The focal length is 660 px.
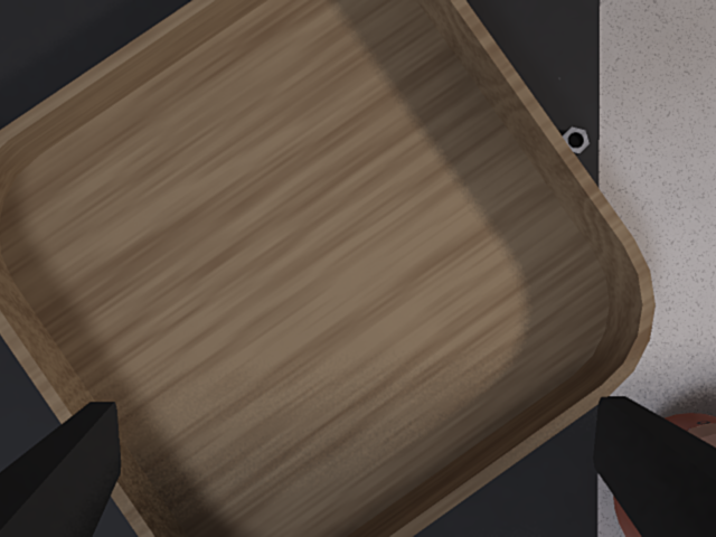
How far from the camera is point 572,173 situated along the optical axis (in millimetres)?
326

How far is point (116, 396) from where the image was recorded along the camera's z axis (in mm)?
341

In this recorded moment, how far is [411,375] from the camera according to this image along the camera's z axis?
35.2cm

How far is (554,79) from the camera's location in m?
0.366

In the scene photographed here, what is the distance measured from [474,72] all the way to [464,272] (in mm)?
105

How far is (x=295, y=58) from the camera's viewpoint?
354 mm

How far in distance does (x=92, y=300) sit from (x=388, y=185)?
0.169 m

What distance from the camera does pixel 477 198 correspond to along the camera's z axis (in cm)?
35.8

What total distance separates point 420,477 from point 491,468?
0.047m

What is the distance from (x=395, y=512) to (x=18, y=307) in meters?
0.217

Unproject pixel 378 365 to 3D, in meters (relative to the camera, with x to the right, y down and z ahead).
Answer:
(0.011, 0.051, 0.351)

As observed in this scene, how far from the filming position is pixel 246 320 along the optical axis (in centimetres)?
34.7

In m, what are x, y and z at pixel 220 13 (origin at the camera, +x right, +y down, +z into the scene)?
(-0.070, -0.129, 0.333)

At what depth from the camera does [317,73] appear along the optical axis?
1.163 ft

